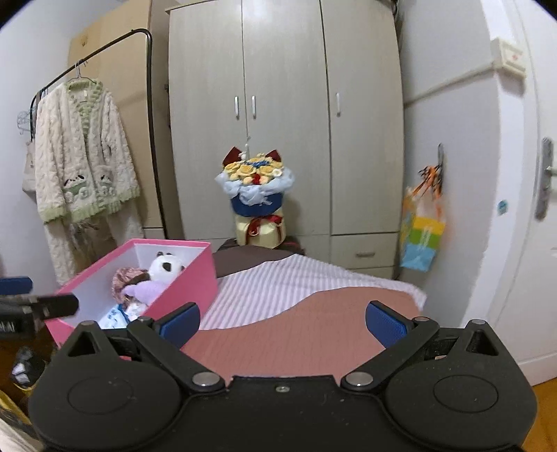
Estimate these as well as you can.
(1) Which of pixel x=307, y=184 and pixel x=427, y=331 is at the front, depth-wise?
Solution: pixel x=427, y=331
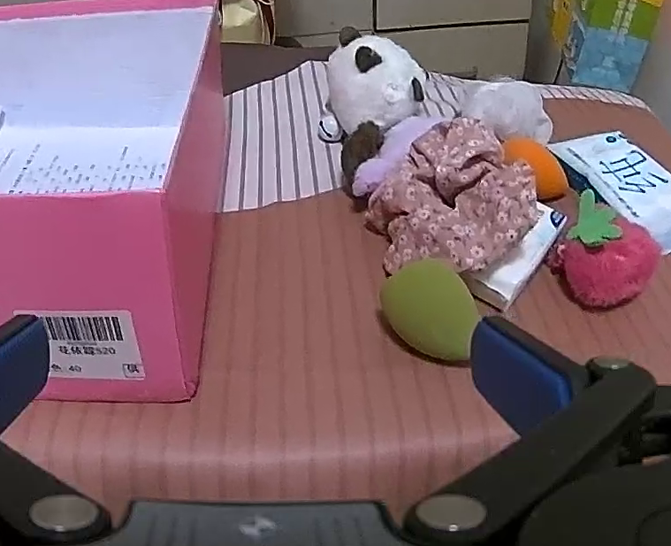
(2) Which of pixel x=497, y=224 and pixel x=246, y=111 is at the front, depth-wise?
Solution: pixel x=497, y=224
